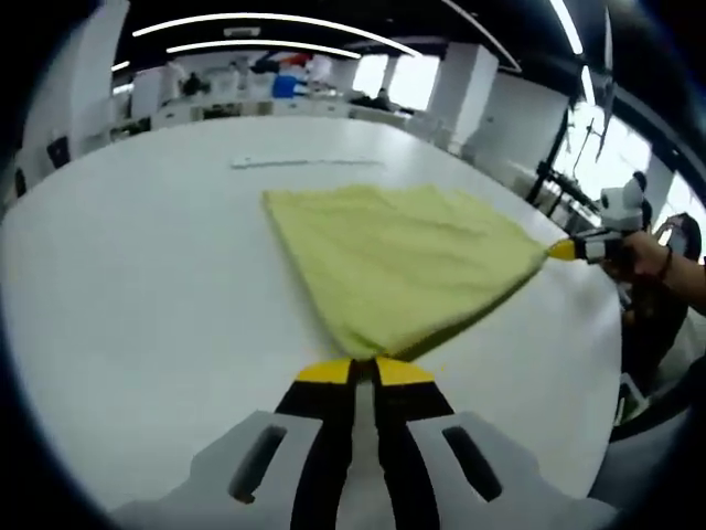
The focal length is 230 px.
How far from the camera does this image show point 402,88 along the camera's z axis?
4706 mm

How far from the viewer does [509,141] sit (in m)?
3.509

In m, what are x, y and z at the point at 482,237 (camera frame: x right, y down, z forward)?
(0.153, -0.027, 0.269)

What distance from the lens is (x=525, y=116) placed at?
3.047 metres

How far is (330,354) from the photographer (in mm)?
127

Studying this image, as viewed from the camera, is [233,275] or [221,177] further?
[221,177]

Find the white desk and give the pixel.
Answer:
(132, 287)

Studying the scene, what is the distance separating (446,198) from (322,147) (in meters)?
0.275

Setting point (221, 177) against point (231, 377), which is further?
point (221, 177)

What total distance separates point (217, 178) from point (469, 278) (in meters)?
0.330

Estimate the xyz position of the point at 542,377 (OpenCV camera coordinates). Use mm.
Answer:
(149, 97, 132)

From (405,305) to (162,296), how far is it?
0.571 ft

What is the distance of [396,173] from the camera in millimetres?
408

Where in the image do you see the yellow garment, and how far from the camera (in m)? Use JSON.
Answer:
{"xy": [397, 260], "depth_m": 0.195}

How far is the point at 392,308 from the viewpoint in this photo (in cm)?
15.0

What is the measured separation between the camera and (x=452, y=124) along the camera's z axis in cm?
352.9

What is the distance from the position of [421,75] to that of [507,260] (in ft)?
19.696

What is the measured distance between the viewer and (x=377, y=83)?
15.962ft

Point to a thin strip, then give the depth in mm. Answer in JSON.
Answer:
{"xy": [303, 162], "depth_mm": 359}

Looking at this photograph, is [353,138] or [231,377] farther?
[353,138]
